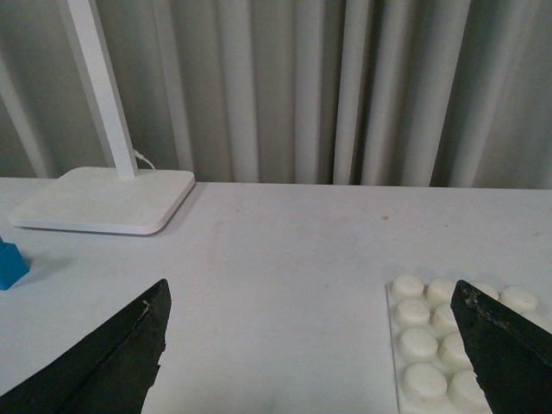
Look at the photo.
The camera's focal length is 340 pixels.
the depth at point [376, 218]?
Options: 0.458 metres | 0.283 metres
0.458 metres

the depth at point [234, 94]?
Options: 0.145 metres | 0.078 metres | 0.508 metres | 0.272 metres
0.508 metres

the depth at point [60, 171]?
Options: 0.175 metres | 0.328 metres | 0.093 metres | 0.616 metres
0.616 metres

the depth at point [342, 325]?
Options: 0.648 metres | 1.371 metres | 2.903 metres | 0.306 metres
0.306 metres

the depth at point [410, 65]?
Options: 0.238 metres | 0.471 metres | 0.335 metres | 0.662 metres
0.471 metres

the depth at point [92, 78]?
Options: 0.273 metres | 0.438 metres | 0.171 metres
0.438 metres

